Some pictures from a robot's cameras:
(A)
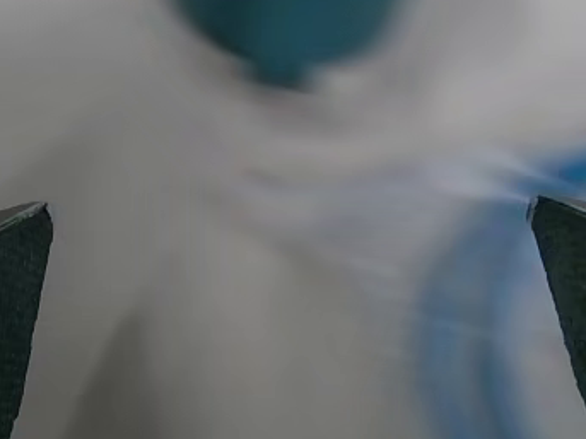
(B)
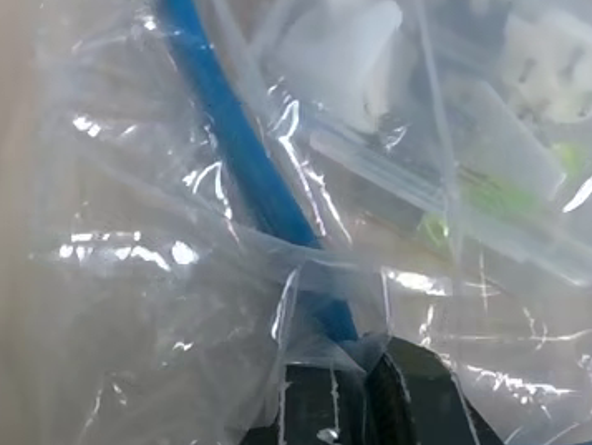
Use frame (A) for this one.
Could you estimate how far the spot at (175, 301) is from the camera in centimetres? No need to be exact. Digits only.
13

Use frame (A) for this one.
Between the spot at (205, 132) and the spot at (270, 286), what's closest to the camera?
spot at (270, 286)

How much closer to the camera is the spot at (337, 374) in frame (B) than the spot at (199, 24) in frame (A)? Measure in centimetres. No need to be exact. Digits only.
10

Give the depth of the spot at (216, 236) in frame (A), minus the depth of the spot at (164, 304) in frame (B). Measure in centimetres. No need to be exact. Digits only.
5

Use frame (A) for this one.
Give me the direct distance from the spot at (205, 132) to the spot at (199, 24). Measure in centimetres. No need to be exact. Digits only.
4

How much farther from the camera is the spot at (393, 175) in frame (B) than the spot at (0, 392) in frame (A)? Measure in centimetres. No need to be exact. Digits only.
3

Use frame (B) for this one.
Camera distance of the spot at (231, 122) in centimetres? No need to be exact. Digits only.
9

